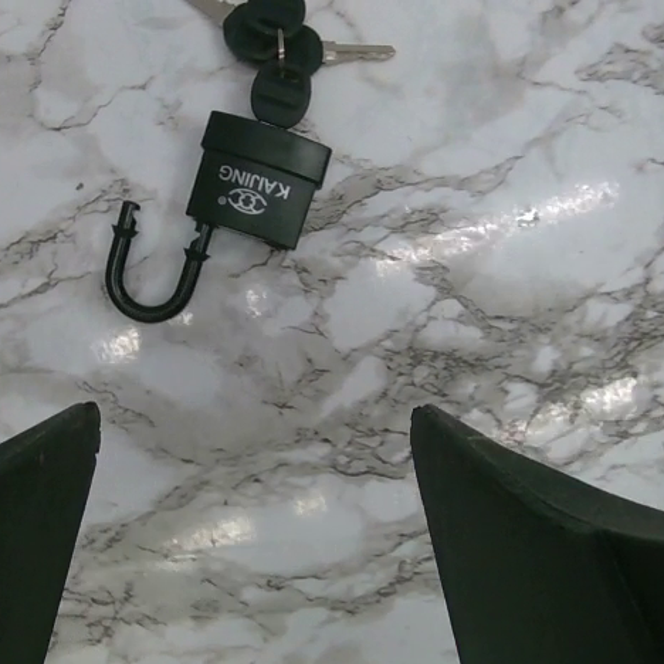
The separation between the fingertips and the padlock @ (260,178) measures 0.132 m.
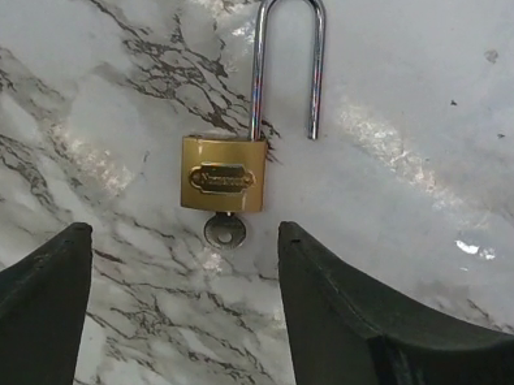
The separation between the fingertips and the padlock measures 0.038 m.
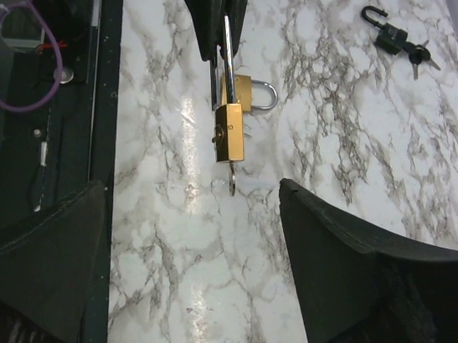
The separation between the fingertips and the brass padlock @ (228,138) measures 0.028 m.
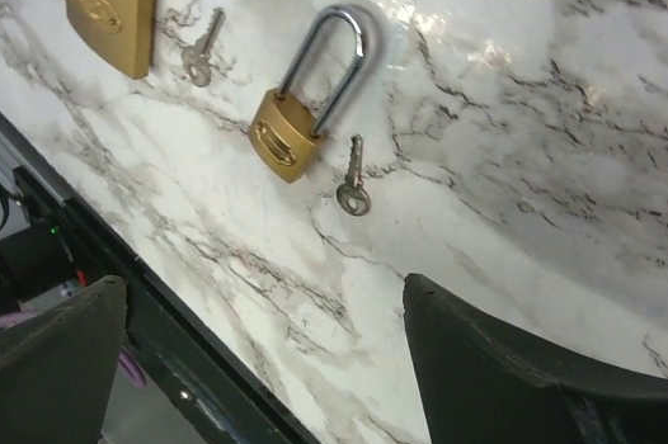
The separation between the fingertips and the brass padlock @ (287,136) measures 0.068 m.
